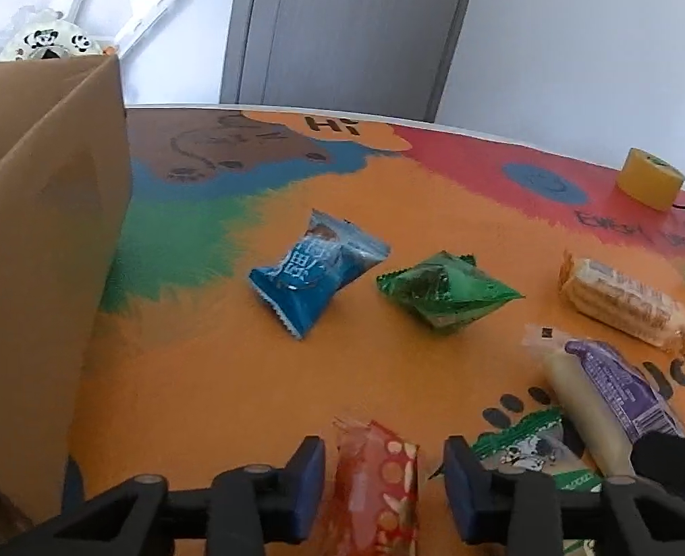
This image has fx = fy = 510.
Input: How much larger is the depth of the cracker pack located at column 623, row 299 than that of the blue packet located at column 312, row 272?
Output: 1.6 inches
Input: How much larger is the depth of the green packet located at column 444, row 293 than that of the open cardboard box located at column 6, row 297?
Output: 4.7 inches
Input: How much larger is the depth of the point at column 639, row 316 than that of the red-orange snack packet located at column 374, row 503?
Output: 5.4 inches
Input: How much larger is the depth of the point at column 465, row 276 than that of the green-and-white packet located at column 529, row 451?
Output: 2.4 inches
Input: How much larger is the depth of the point at column 420, row 157 than that of the point at column 462, row 424?
Output: 9.8 inches
Input: How much larger is the depth of the point at column 227, row 162 than that of the point at column 15, row 518?
Output: 10.9 inches
Input: Tell me the distance between the camera and the point at column 183, row 351.
Output: 8.0 inches
Input: Report the point-to-point distance between the green-and-white packet located at column 529, row 451 and the blue packet located at column 312, row 272.
Output: 4.6 inches
